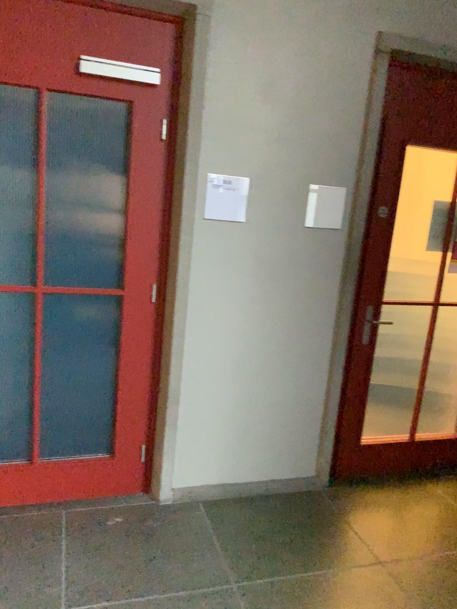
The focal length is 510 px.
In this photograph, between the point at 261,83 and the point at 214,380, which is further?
the point at 214,380

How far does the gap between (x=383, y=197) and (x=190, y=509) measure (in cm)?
197

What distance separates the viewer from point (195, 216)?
2422 millimetres

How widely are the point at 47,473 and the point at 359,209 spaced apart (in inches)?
83.6

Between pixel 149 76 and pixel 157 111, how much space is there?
0.51ft

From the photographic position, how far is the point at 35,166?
7.41 feet

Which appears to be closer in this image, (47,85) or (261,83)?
(47,85)

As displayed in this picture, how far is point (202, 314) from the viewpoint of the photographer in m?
2.55

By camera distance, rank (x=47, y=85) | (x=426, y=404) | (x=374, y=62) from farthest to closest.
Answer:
(x=426, y=404), (x=374, y=62), (x=47, y=85)

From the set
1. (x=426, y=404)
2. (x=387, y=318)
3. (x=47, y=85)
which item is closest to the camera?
(x=47, y=85)

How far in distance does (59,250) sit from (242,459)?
58.5 inches

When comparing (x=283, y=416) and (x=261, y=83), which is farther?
(x=283, y=416)

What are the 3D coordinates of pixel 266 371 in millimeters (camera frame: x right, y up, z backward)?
(210, -396, -2727)

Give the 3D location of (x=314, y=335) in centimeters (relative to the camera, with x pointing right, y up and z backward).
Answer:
(47, -21, -277)

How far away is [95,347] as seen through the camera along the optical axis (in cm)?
248

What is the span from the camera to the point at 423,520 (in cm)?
270

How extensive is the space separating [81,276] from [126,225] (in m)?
0.32

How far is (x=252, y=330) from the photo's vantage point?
265 centimetres

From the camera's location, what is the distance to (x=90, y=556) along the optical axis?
2227 millimetres

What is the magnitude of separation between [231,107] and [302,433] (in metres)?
1.79

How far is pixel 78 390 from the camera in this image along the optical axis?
2516mm

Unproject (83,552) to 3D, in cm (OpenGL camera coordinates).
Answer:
(-64, -113, -225)

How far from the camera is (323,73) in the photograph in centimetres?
247
